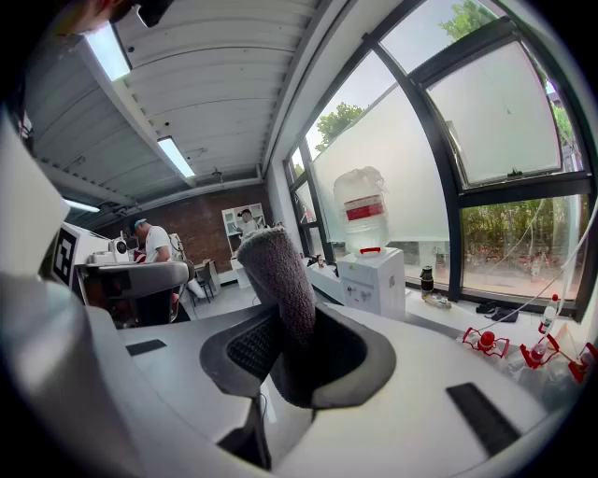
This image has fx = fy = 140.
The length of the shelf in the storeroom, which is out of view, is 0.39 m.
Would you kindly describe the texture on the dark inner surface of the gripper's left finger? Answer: It has a fine, grid-like texture of small raised bumps or holes.
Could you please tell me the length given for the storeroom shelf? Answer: The storeroom shelf's length is given as 0.39 m.
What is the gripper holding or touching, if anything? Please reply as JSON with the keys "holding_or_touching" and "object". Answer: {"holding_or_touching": true, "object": "grey, fuzzy, rolled-up item that looks like cloth"}
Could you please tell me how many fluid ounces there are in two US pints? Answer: There are 32 US fluid ounces in two US pints.
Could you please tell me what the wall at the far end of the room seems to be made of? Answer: It seems to be made of brick.
From the camera's viewpoint, is point (218,268) closer in than point (348,116)? Reply YES or NO. Answer: NO
Looking at this photo, is the dispenser near (371,277) or point (208,301) farther from where the picture was taken? Answer: The farther one is point (208,301).
Relative to the camera, is the spot near (279,279) nearer than point (202,244)? Reply YES or NO. Answer: YES
